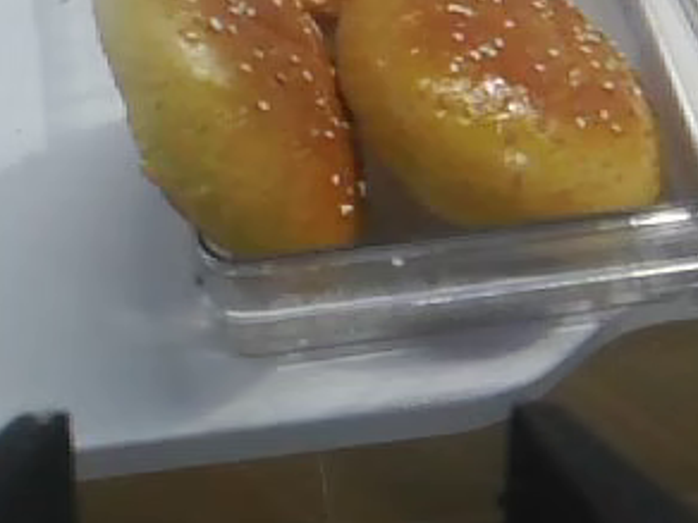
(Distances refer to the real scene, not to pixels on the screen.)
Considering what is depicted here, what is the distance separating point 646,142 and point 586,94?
0.74 inches

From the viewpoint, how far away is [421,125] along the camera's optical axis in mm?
256

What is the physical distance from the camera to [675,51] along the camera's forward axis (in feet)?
1.058

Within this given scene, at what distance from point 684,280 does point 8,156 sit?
0.596 feet

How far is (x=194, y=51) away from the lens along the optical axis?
23.4 cm

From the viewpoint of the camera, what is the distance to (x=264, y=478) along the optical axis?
1132mm

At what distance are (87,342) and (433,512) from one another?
88.3cm

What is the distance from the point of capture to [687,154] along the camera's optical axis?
11.83 inches

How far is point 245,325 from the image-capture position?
261 millimetres

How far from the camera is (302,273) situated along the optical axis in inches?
9.74

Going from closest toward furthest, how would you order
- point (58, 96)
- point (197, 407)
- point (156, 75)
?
point (156, 75) → point (197, 407) → point (58, 96)

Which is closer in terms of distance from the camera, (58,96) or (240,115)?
(240,115)

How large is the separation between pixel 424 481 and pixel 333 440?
0.871 meters

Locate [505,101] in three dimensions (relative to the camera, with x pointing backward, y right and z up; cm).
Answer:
(-25.8, 3.4, 3.5)

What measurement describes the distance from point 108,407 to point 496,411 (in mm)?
97

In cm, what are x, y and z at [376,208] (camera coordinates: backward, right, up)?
(-28.6, 0.7, 1.3)

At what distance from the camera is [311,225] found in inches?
9.84

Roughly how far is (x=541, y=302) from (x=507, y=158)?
3.8 cm

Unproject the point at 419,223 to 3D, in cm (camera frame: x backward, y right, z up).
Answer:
(-28.0, 1.7, 0.9)

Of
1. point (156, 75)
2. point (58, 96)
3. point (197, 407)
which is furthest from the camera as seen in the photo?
point (58, 96)

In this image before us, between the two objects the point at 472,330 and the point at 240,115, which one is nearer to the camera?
the point at 240,115

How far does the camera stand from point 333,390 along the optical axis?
0.944 ft

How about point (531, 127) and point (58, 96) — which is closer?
point (531, 127)
